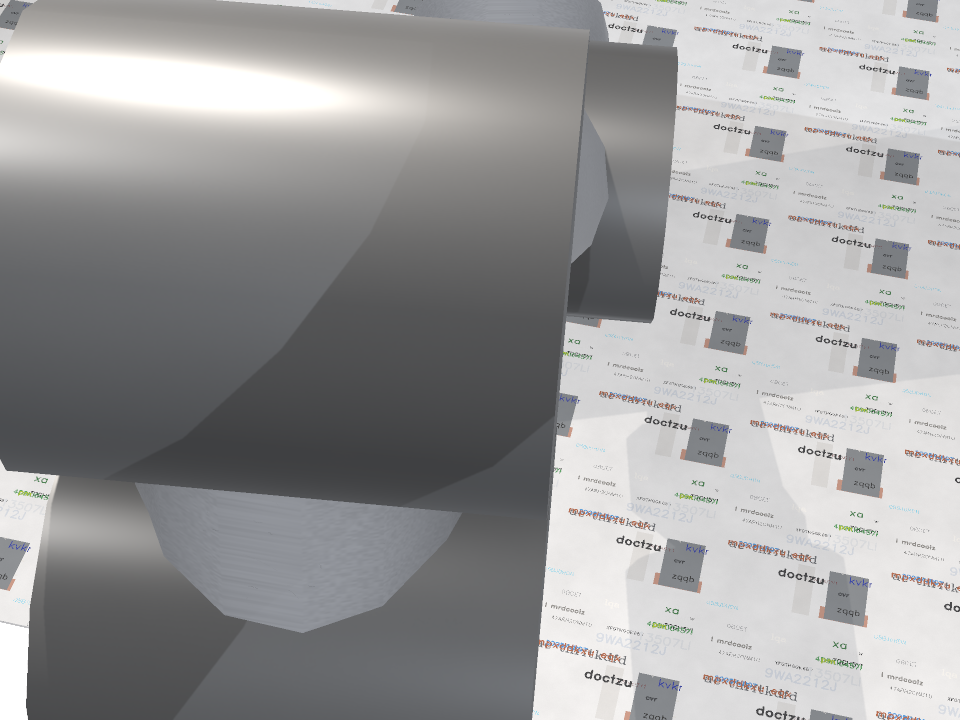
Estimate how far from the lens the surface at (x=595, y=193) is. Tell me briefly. About 0.60 metres from the camera.
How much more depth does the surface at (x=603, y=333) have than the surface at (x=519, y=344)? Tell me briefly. 1.56 metres.
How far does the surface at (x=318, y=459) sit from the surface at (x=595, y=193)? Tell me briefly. Best guess: 0.26 metres.
